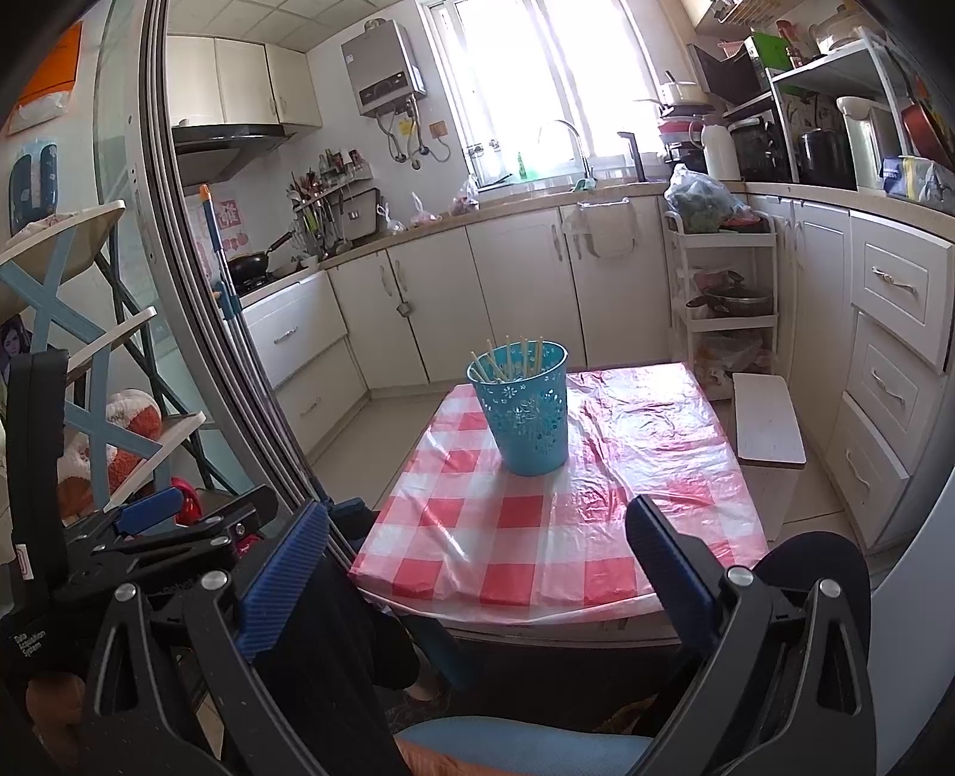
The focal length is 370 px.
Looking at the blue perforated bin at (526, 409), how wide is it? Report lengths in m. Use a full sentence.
The blue perforated bin at (526, 409) is approximately 0.112 m in width.
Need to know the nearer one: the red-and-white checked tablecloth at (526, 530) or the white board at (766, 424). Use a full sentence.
The red-and-white checked tablecloth at (526, 530) and the white board at (766, 424) differ in depth, and the closer of them is the red-and-white checked tablecloth.
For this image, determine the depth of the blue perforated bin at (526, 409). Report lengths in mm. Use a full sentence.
The depth of the blue perforated bin at (526, 409) is 452 mm.
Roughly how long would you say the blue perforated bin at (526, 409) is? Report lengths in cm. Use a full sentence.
In real life, the blue perforated bin at (526, 409) is about 19.4 cm long.
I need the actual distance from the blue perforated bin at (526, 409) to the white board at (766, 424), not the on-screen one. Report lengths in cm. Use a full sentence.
Measured point to point, the blue perforated bin at (526, 409) and the white board at (766, 424) are 63.2 cm apart.
